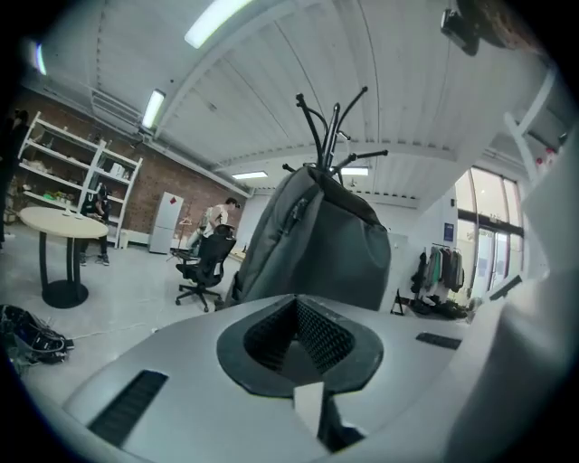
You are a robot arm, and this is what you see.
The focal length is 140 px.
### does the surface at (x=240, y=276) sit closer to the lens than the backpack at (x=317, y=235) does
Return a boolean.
true

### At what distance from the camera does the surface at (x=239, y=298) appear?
0.17 meters

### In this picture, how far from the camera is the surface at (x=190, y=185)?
3.23 meters

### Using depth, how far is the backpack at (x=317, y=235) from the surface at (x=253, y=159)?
3.10 meters

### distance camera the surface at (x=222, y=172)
3.71 meters

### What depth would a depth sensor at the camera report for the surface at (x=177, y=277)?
1.85 meters

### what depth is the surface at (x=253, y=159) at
2.76 meters

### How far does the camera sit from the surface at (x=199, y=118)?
1.76 meters

